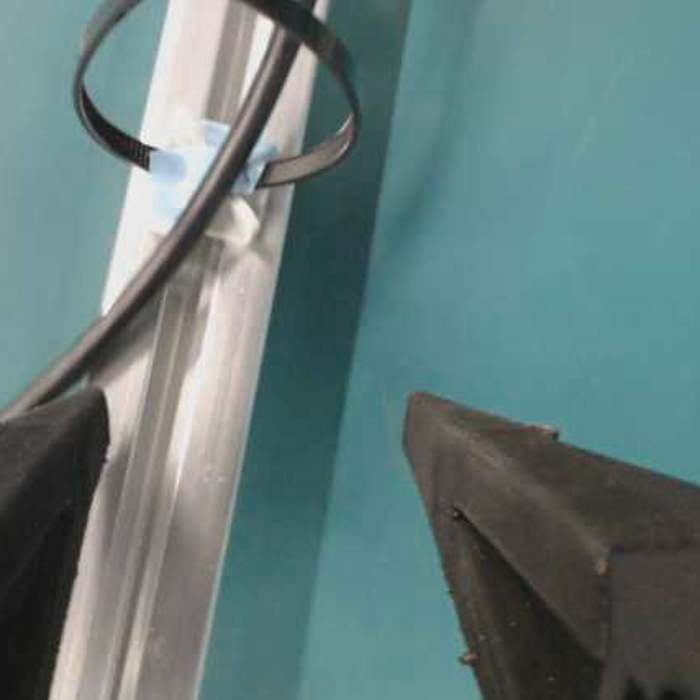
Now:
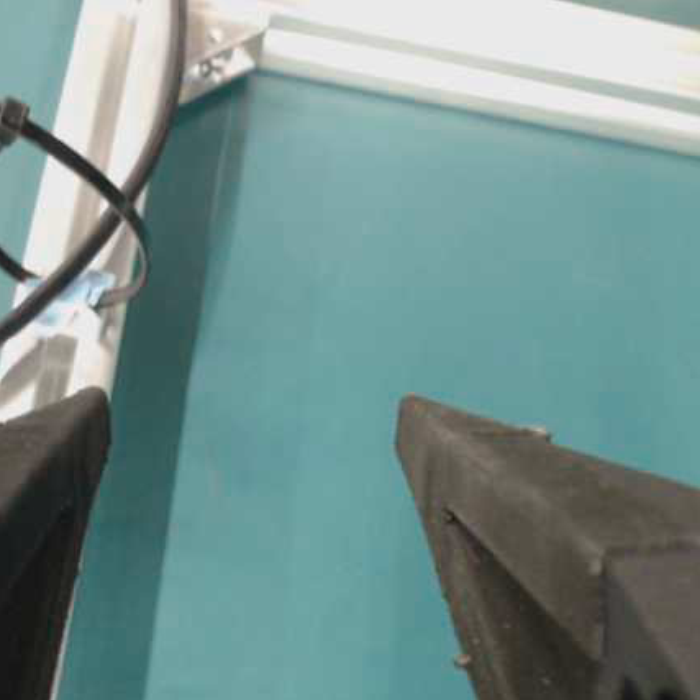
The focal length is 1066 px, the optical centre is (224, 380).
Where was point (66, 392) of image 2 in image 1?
[202, 320]
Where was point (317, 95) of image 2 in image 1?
out of view
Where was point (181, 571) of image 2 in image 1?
[344, 561]
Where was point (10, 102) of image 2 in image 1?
out of view
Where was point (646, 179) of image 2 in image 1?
out of view
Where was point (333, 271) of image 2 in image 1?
[574, 126]
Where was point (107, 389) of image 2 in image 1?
[264, 321]
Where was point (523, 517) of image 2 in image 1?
on the gripper
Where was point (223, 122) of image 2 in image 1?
out of view
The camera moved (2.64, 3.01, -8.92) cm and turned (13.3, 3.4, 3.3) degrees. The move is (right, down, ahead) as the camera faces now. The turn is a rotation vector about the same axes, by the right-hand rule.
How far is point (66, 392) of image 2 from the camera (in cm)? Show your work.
Match in image 1: (202, 320)
Lens distortion: small
With the camera's turn undone = (202, 320) rotated by (-13.3, -3.4, -3.3) degrees = (141, 573)
Shift in y = 573 - 392 = 181 px
Pixels from centre = 573 - 380 = 193 px
Depth = (focal length * move down - pixels from centre * move ahead) / shift = (1066 * 3.01 - 193 * (-8.92)) / 181 = (3208.66 - (-1721.56)) / 181 = 4930.22 / 181 = 27.2 cm
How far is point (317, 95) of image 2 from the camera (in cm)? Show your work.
Match in image 1: out of view, so can't triangulate
Estimated depth ~ 36.1 cm
